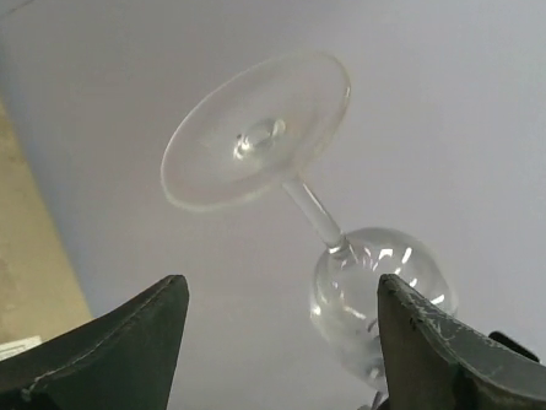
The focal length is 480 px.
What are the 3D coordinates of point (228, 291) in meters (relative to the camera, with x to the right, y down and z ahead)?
(-0.063, 0.126, 0.705)

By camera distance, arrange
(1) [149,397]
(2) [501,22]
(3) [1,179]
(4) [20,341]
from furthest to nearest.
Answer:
(3) [1,179], (2) [501,22], (4) [20,341], (1) [149,397]

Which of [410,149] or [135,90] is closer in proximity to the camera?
[410,149]

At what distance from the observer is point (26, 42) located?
2.537ft

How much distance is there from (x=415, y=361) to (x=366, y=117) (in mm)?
591

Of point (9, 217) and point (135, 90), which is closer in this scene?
point (9, 217)

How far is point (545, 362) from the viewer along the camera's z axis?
0.64 metres

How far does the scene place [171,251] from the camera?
723 millimetres

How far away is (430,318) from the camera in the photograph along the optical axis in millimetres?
103

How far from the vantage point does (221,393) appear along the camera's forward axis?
71.5cm

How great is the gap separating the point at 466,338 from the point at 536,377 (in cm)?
2.1

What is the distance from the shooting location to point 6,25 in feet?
2.56

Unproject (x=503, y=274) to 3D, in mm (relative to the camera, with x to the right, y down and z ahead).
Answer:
(322, 97, 642)

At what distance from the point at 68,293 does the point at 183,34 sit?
0.41 m

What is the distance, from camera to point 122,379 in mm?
95

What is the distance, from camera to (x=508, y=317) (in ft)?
2.11

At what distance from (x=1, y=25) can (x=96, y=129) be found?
23.7 centimetres

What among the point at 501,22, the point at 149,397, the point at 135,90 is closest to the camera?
the point at 149,397

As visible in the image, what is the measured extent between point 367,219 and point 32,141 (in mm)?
533

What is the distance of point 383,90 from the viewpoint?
653mm

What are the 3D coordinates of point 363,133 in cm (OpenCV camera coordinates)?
(12.8, -10.1, 66.2)

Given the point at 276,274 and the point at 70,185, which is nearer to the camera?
the point at 276,274

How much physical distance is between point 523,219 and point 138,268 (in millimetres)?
563
